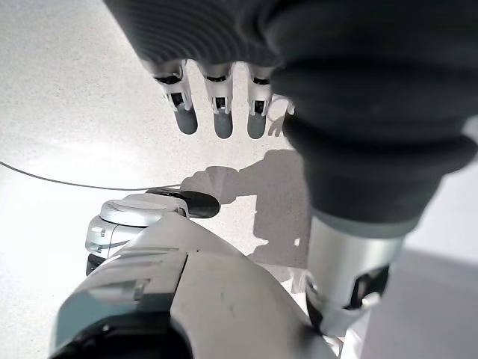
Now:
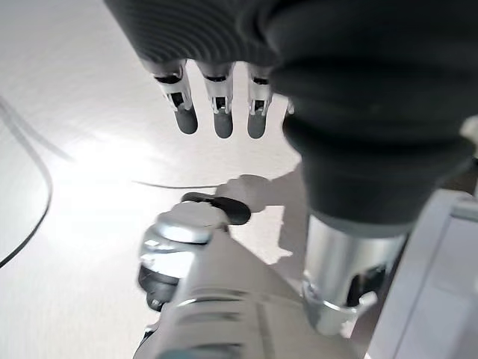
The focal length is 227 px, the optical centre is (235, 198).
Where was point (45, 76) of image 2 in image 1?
out of view
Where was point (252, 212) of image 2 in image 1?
[222, 203]
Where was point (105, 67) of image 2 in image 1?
[50, 69]
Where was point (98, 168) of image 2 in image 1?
[54, 175]
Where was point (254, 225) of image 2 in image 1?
[225, 216]
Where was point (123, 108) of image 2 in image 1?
[74, 110]
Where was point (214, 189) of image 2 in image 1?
[181, 184]
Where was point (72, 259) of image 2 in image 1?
[35, 275]
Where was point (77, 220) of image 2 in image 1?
[36, 233]
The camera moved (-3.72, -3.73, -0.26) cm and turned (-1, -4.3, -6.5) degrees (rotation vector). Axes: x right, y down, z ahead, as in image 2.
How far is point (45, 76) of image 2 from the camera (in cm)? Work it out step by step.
In image 1: out of view, so can't triangulate
Depth by eye ≈ 58.3 cm
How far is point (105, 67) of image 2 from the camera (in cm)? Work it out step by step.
In image 1: (50, 69)
Lens distortion: small
Corrected for the turn = (50, 69) rotated by (1, 4.3, 6.5) degrees = (90, 52)
Disparity in x = 90 − 105 = -15 px
Pixels from centre = 90 − 235 = -145 px
Depth = (focal length × move right − pixels from centre × move ahead) / disparity = (227 × (-3.72) − (-145) × (-0.26)) / (-15) = (-844.44 − 37.7) / (-15) = -882.14 / (-15) = 58.8 cm
